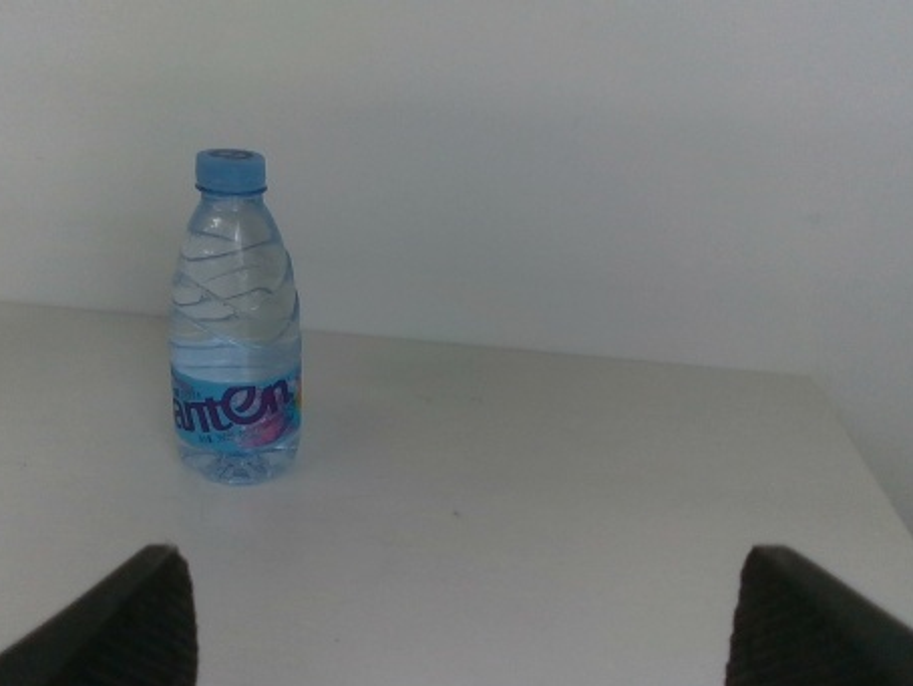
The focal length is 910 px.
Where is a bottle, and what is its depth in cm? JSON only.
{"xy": [236, 310], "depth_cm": 44.4}
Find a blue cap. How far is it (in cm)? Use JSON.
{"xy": [228, 167], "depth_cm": 42.9}
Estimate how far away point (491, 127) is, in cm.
60.5
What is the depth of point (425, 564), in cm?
43.0
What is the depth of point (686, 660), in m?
0.380
